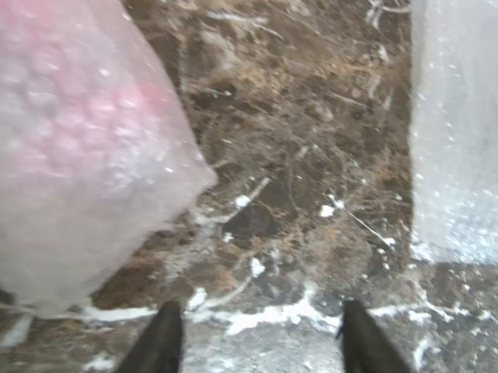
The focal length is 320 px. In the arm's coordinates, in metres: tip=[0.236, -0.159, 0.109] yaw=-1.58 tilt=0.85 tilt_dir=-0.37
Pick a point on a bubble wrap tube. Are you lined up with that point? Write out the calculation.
Bubble wrap tube: at (48, 101)
Where the gripper would land, going straight down: (195, 284)
Gap right in the picture ≈ -0.071 m
Gap up in the picture ≈ 0.065 m
Picture right, in the arm's axes = (cos(yaw), sin(yaw)) = (cos(-1.58), sin(-1.58)) = (-0.009, -1.000)
Picture up, in the arm's axes = (-sin(yaw), cos(yaw)) = (1.000, -0.009)
Move = gap right × picture right + gap up × picture up = -0.071 × (-0.009, -1.000) + 0.065 × (1.000, -0.009) = (0.066, 0.070) m
New position = tip + move = (0.236, -0.159) + (0.066, 0.070) = (0.302, -0.089) m
Distance to move = √(0.066² + 0.070²) = 0.096 m
Lined up (within 0.02 m)? 0.096 ≥ 0.02, so no
